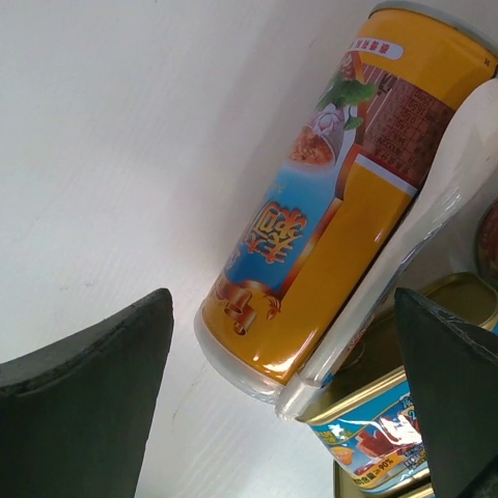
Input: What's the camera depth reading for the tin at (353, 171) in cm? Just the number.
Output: 13.3
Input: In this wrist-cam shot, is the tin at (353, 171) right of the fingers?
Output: Yes
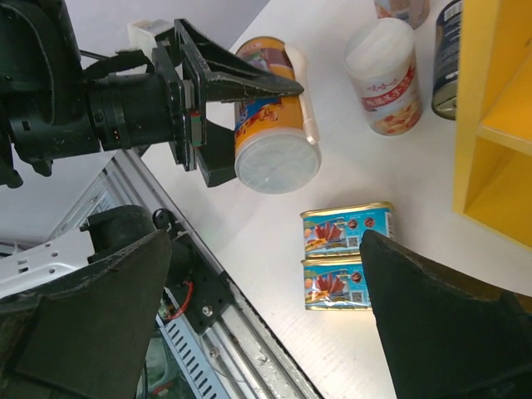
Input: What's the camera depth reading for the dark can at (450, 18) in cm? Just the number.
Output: 33.5
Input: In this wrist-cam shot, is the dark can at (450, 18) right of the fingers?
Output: Yes
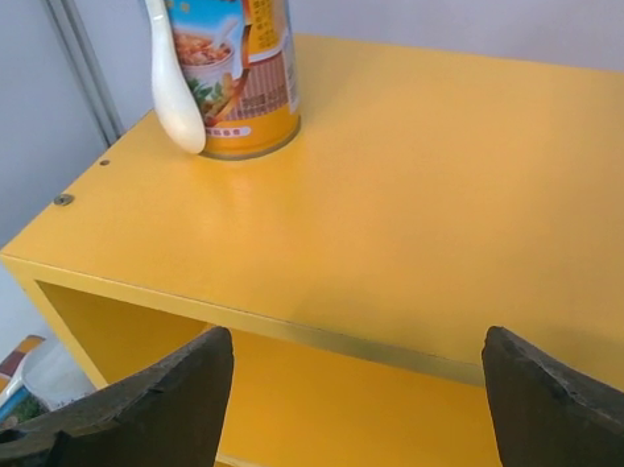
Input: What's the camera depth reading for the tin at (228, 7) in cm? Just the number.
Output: 20.5
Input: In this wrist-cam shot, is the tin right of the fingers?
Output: No
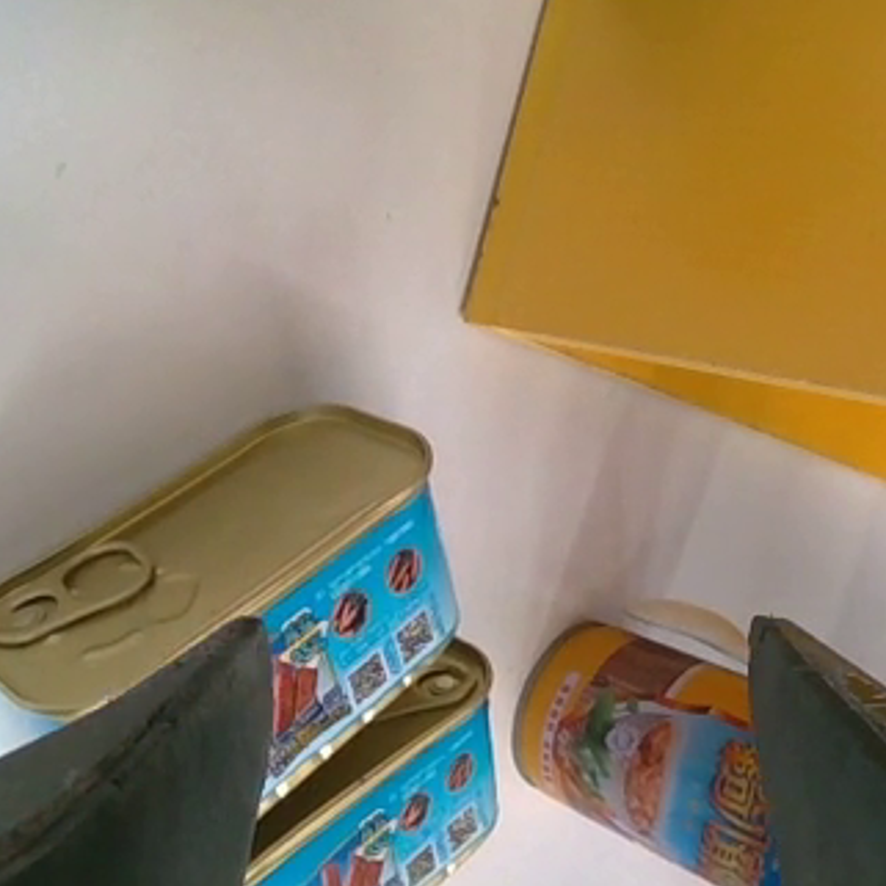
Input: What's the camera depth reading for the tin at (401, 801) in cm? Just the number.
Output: 25.5
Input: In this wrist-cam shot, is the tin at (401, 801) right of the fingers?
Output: No
